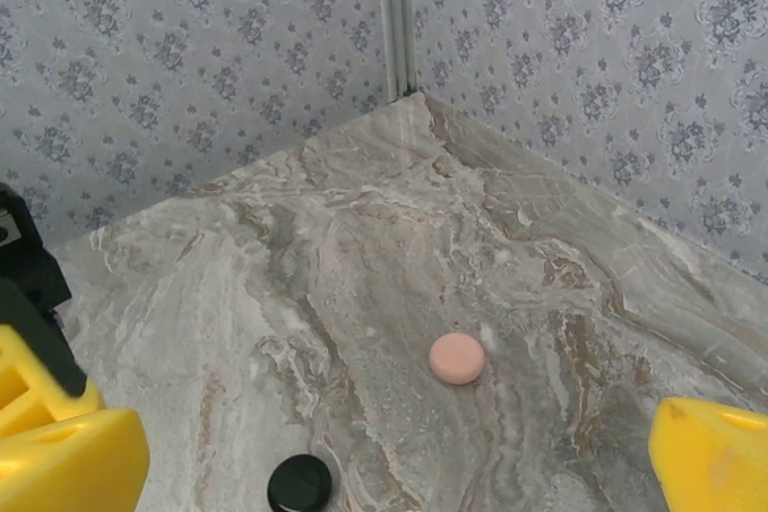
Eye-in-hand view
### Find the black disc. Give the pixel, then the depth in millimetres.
[299, 486], 386 mm

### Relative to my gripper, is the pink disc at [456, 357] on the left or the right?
right

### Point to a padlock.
no padlock in view

